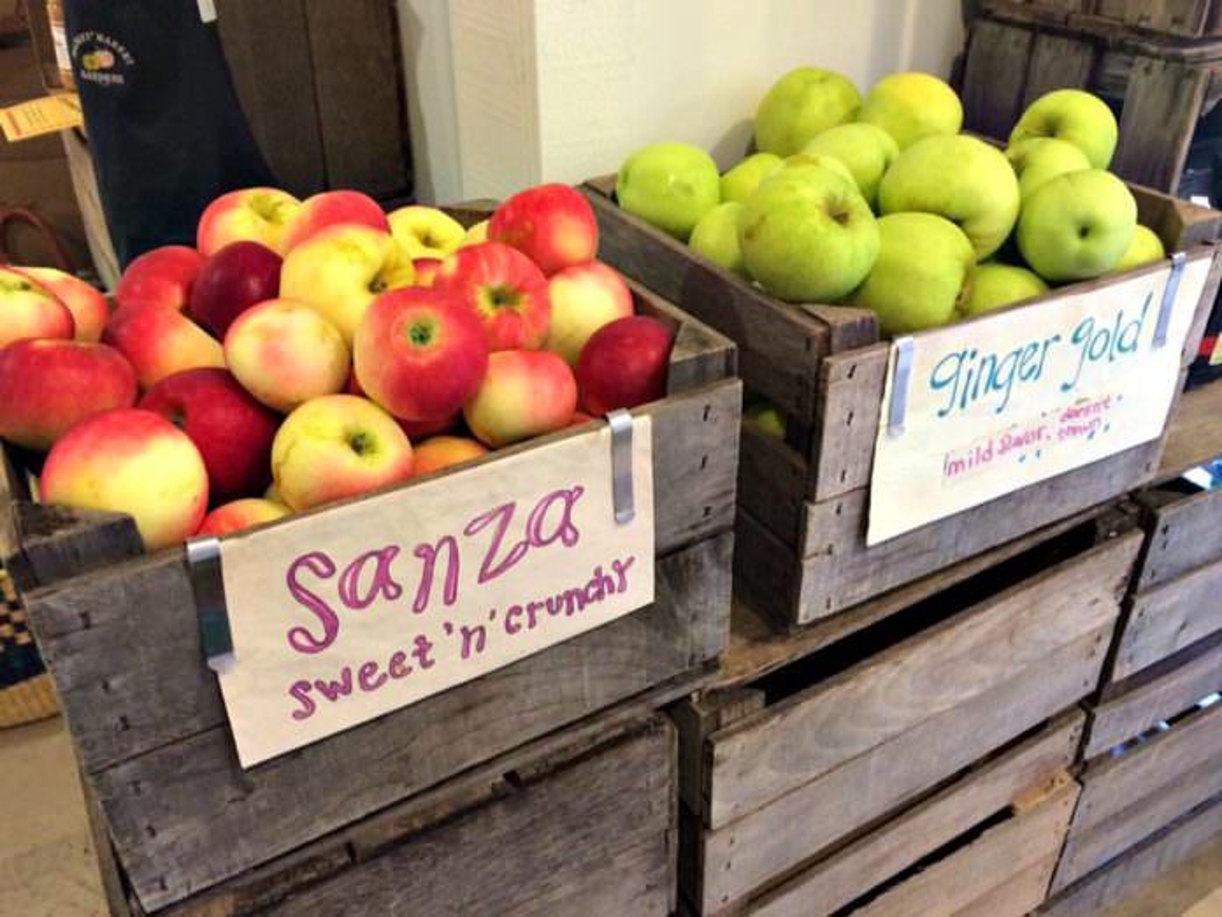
Operator: how far is the apple in crate at column 130, row 473 from the red apple at column 220, row 427 in real life
Use inches.
Robot: 2.8 in.
Operator: Please, the length of the apple in crate at column 130, row 473, in inches?
Robot: 3.0 in.
Operator: how long is the red apple at column 220, row 427 actually, not in the image
Use inches.
Robot: 2.8 in.
Operator: Ignore everything else; how wide is the green apple at column 808, row 236, in inches?
Robot: 3.1 in.
Operator: i need the depth for the green apple at column 808, row 236
Use inches.
Robot: 37.8 in.
Operator: i need the depth for the apple in crate at column 130, row 473
Use inches.
Robot: 31.0 in.
